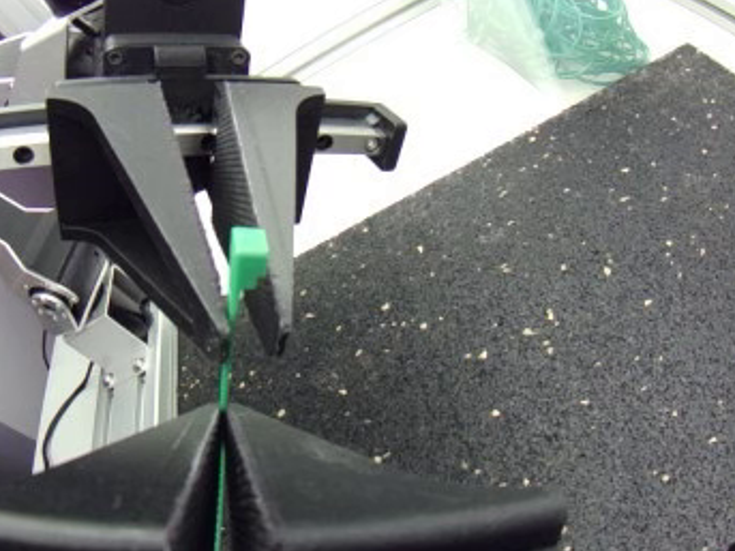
Tell me how far into the scene the spot at 181,202 sits, measured from the camera. Answer in centimetres. 9.7cm
Tell me how far into the scene the spot at 99,129 sits, measured from the camera. Answer in centimetres. 10.1cm
Tell me how far into the scene the spot at 442,232 sits, measured from the camera. Answer in centimetres. 37.4cm
Tell me how far into the scene the spot at 633,344 sits, measured from the camera. Answer in centimetres. 26.1cm
Tell me how far into the scene the spot at 588,217 sits, measured from the camera. Answer in centimetres. 32.5cm
